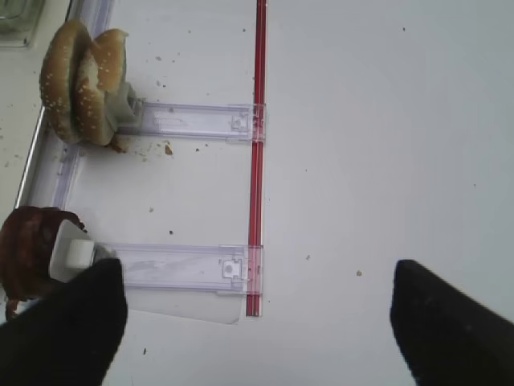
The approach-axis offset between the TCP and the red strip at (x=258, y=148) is 24.7 centimeters.
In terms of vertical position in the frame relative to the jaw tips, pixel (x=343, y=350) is further down.
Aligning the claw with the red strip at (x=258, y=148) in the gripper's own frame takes 0.1 centimeters right and 3.1 centimeters down.
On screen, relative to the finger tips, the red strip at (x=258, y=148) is higher.
